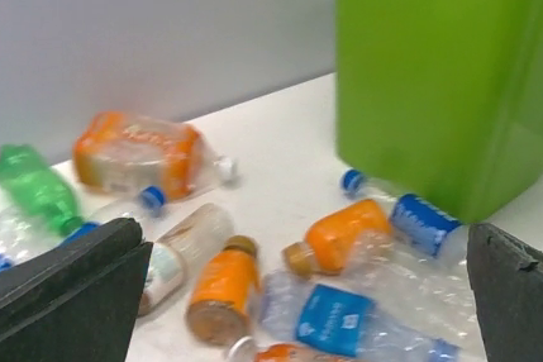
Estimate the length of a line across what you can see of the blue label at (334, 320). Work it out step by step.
Real size ≈ 5.9 cm
Edge pixels: (303, 309), (359, 329)
Apparent size = √((359 - 303)² + (329 - 309)²) = 59 px
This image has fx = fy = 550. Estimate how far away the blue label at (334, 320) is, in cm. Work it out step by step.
Depth = focal length × real size / apparent size = 550 × 5.9 / 59 = 55.0 cm
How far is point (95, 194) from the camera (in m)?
0.694
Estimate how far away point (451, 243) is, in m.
0.590
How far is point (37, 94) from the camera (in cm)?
68.7
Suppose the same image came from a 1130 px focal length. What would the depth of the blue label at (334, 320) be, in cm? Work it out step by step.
Depth = focal length × real size / apparent size = 1130 × 5.9 / 59 = 113.0 cm
